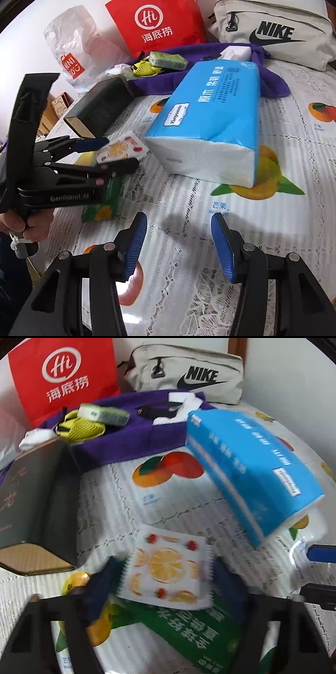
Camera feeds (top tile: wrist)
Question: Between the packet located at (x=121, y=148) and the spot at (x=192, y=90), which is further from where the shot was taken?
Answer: The packet located at (x=121, y=148).

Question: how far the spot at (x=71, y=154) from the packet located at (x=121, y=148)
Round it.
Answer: 15 centimetres.

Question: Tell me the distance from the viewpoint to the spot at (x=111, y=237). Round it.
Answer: 15 centimetres.

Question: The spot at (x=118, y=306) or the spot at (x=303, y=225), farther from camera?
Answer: The spot at (x=303, y=225).

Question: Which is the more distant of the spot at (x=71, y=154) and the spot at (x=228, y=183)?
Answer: The spot at (x=71, y=154).

